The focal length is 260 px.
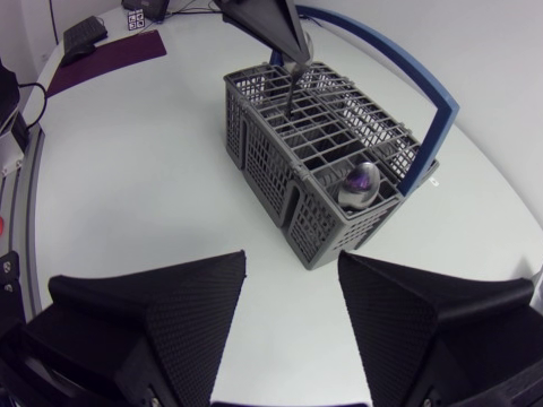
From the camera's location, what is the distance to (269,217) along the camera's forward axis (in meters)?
0.310

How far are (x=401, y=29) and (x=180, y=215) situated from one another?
719mm

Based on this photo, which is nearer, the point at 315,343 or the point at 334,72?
the point at 315,343

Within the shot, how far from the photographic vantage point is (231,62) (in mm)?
520

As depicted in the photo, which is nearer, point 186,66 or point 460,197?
point 460,197

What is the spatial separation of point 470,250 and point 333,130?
0.298 metres

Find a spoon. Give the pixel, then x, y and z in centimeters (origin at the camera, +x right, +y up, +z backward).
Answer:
[356,180], at (6.0, 1.6, -17.4)

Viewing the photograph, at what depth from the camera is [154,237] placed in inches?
10.90

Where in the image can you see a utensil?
(292,91)

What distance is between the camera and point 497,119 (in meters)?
0.409

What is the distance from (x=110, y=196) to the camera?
298 millimetres

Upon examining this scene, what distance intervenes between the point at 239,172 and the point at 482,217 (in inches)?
16.88

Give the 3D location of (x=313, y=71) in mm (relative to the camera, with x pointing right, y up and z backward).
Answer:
(53, 172, -302)

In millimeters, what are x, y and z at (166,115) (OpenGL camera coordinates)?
(-181, 146, -396)

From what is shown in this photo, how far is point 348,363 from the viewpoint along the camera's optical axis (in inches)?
8.69

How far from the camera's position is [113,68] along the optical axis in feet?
1.582

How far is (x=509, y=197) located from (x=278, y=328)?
1.859 ft

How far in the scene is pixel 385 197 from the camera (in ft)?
0.658

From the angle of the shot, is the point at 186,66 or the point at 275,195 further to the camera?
the point at 186,66
